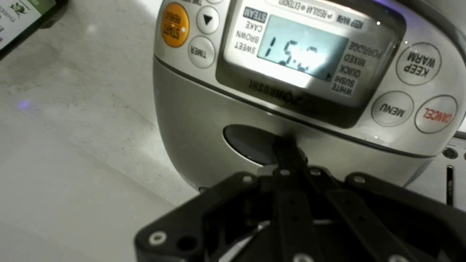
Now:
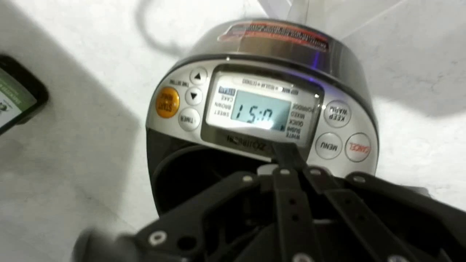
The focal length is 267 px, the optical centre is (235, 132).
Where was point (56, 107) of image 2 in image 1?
[79, 10]
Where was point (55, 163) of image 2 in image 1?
[90, 71]
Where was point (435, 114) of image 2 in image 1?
out of view
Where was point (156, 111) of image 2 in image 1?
[162, 36]
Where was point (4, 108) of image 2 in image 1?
[22, 10]
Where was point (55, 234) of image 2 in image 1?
[98, 138]
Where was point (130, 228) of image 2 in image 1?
hidden
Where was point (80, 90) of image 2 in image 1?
out of view
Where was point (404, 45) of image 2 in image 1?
out of view
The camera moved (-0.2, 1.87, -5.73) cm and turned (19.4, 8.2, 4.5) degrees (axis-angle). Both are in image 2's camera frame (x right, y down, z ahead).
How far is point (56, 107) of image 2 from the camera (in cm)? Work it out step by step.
In image 1: (79, 10)
Lens distortion: small
Corrected for the turn = (79, 10) rotated by (-19.4, -8.2, -4.5) degrees = (33, 115)
Shift in x = 33 - 56 = -23 px
Pixels from centre = 33 - 235 = -202 px
Depth = (focal length * move right - pixels from centre * move ahead) / shift = (267 * (-0.2) - (-202) * (-5.73)) / (-23) = (-53.4 - 1157.46) / (-23) = -1210.86 / (-23) = 52.6 cm
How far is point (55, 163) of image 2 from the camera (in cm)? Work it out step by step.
In image 1: (90, 71)
Lens distortion: small
Corrected for the turn = (90, 71) rotated by (-19.4, -8.2, -4.5) degrees = (37, 175)
Shift in x = 37 - 55 = -18 px
Pixels from centre = 37 - 235 = -198 px
Depth = (focal length * move right - pixels from centre * move ahead) / shift = (267 * (-0.2) - (-198) * (-5.73)) / (-18) = (-53.4 - 1134.54) / (-18) = -1187.94 / (-18) = 66.0 cm
